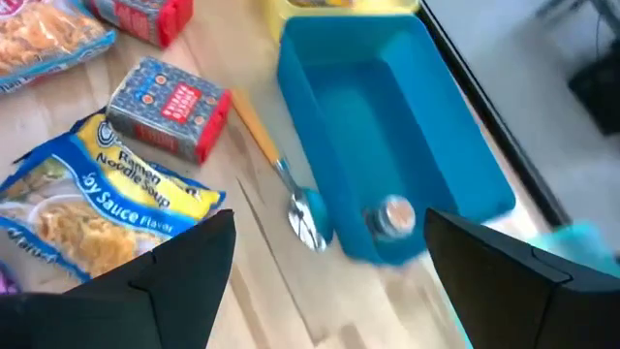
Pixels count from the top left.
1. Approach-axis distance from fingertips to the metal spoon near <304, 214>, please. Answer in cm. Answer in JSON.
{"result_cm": 17.7}
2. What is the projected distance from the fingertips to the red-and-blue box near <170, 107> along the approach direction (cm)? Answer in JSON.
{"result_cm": 16.9}
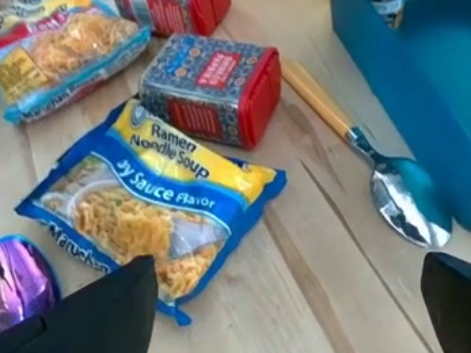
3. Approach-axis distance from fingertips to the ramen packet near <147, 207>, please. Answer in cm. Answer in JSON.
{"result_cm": 14.5}
